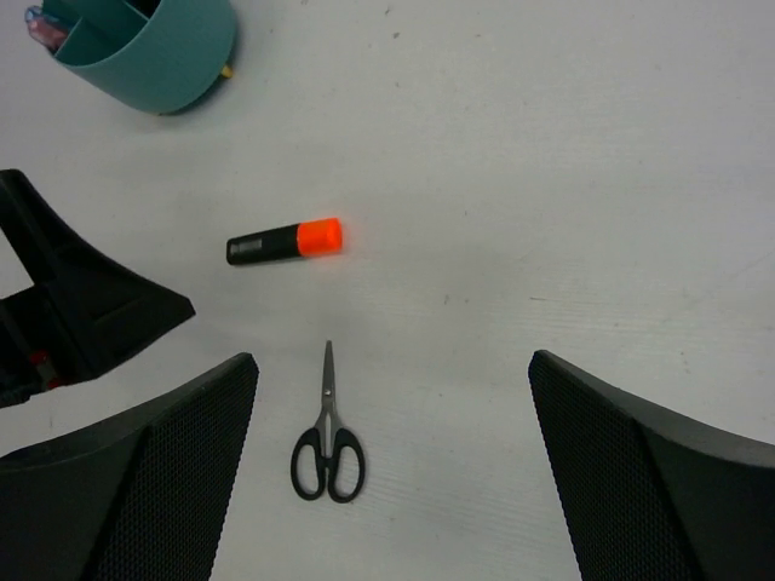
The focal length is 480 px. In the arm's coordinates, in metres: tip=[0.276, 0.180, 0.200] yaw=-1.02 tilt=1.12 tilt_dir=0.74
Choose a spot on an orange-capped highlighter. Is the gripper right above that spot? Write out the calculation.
Orange-capped highlighter: pixel (308, 239)
Spot straight below the gripper: (495, 378)
Gap right in the picture ≈ -0.138 m
Gap up in the picture ≈ 0.108 m
Picture right, in the arm's axes = (cos(yaw), sin(yaw)) = (cos(-1.02), sin(-1.02)) = (0.523, -0.852)
Picture up, in the arm's axes = (-sin(yaw), cos(yaw)) = (0.852, 0.523)
Move = gap right × picture right + gap up × picture up = -0.138 × (0.523, -0.852) + 0.108 × (0.852, 0.523) = (0.020, 0.174) m
Goal = tip + move = (0.276, 0.180) + (0.020, 0.174) = (0.296, 0.354) m
Length of the move = √(0.020² + 0.174²) = 0.175 m
Lined up (within 0.02 m)? 0.175 ≥ 0.02, so no
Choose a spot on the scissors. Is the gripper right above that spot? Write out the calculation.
Scissors: pixel (343, 438)
Spot straight below the gripper: (495, 378)
Gap right in the picture ≈ -0.111 m
Gap up in the picture ≈ -0.042 m
Picture right, in the arm's axes = (cos(yaw), sin(yaw)) = (cos(-1.02), sin(-1.02)) = (0.523, -0.852)
Picture up, in the arm's axes = (-sin(yaw), cos(yaw)) = (0.852, 0.523)
Move = gap right × picture right + gap up × picture up = -0.111 × (0.523, -0.852) + (-0.042) × (0.852, 0.523) = (-0.094, 0.073) m
Goal = tip + move = (0.276, 0.180) + (-0.094, 0.073) = (0.182, 0.253) m
Length of the move = √((-0.094)² + 0.073²) = 0.119 m
Lined up (within 0.02 m)? 0.119 ≥ 0.02, so no
